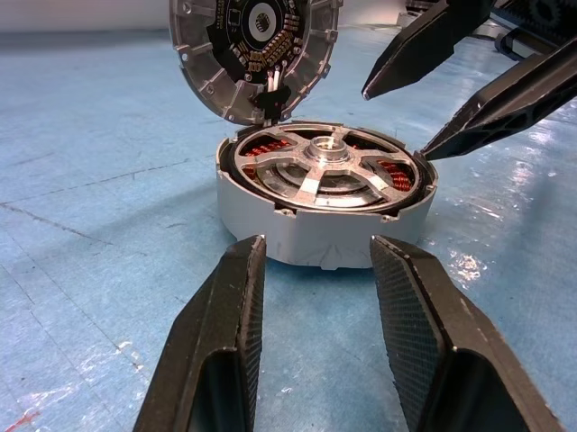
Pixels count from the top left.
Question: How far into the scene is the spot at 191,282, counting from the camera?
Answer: It's roughly 13.2 centimetres from the lens.

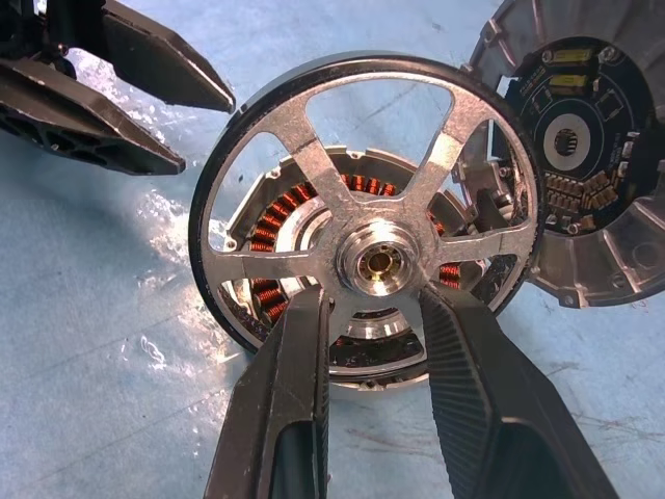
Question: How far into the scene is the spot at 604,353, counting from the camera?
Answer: It's roughly 16.8 centimetres from the lens.

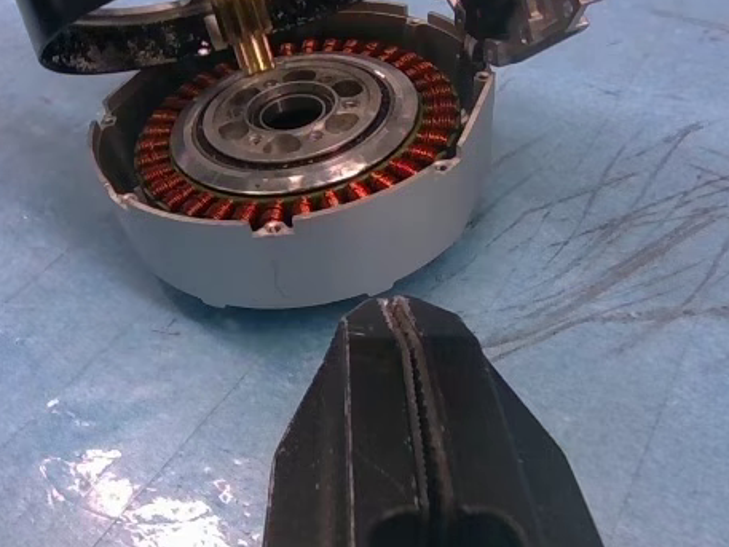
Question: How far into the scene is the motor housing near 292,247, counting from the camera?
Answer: It's roughly 11.3 centimetres from the lens.

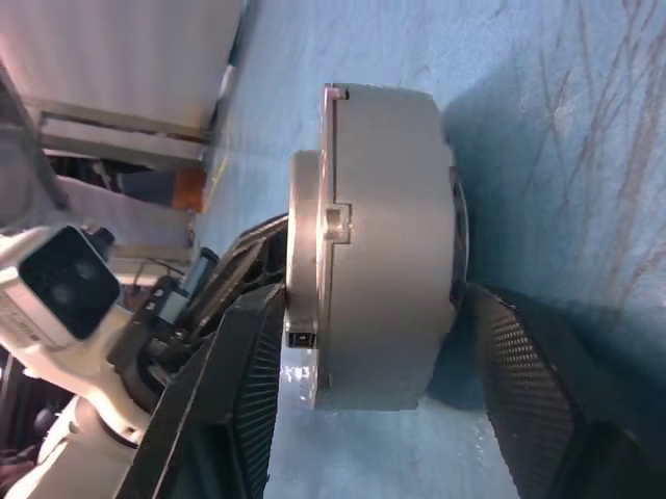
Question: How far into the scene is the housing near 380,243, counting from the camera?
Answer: It's roughly 8.7 centimetres from the lens.

